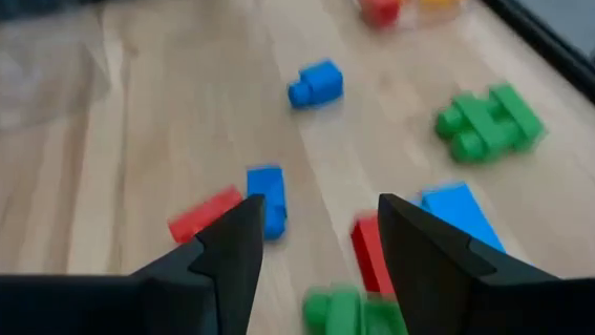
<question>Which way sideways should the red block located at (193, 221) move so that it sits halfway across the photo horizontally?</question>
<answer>right</answer>
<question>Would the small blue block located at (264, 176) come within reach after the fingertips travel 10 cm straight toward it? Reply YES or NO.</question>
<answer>NO</answer>
